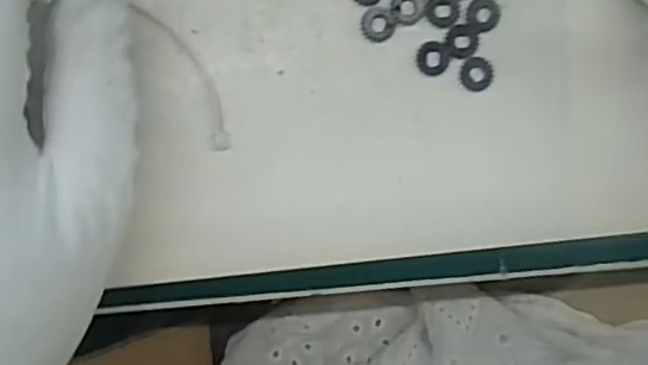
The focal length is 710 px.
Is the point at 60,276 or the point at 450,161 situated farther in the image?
the point at 450,161

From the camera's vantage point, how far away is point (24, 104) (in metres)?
0.176

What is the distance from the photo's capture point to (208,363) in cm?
39.4

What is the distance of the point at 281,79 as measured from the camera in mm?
219

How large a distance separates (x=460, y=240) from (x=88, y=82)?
12.3 centimetres

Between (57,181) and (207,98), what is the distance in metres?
0.057

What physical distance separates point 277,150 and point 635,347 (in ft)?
0.752

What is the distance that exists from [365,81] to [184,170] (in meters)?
0.062

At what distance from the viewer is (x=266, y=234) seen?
0.224 metres

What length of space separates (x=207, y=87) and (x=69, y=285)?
0.236 feet

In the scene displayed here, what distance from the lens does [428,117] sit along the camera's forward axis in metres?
0.224

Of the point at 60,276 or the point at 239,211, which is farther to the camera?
the point at 239,211

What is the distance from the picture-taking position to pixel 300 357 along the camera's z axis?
0.374 m

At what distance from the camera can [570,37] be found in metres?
0.226

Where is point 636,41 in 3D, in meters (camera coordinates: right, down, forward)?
(0.098, -0.044, 0.227)

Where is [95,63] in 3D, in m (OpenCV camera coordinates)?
(-0.060, -0.031, 0.183)

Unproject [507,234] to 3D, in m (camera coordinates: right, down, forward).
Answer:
(0.058, 0.017, 0.230)

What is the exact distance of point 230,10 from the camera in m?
0.217

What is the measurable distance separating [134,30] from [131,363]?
0.199 metres

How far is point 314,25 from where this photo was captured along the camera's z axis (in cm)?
21.9
